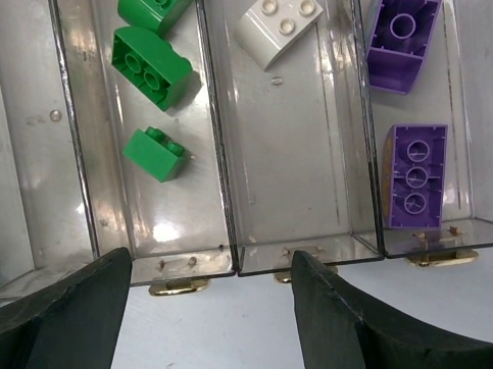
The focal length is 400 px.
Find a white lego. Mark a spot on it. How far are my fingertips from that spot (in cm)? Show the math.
Where the fingertips would meet: pixel (209, 259), depth ≈ 14.9 cm
White lego: pixel (287, 10), depth ≈ 24.1 cm
Forward = object depth - fingertip depth = 24.1 - 14.9 = 9.2 cm
Right of the fingertips ≈ 4.4 cm
Down from the fingertips ≈ -13.9 cm
Total distance = √(forward² + right² + down²) = √(9.2² + 4.4² + (-13.9)²) = 17.2 cm
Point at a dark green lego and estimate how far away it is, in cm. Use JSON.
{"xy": [150, 148], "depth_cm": 24.6}
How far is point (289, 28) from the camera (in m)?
0.242
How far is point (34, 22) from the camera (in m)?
0.276
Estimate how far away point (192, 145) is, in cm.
27.8
